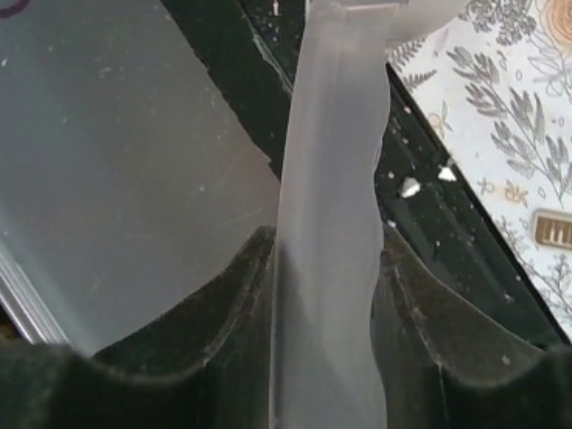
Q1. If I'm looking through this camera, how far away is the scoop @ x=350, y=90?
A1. 13.3 centimetres.

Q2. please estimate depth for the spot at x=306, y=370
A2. 12.1 centimetres.

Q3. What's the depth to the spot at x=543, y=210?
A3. 34.6 centimetres.

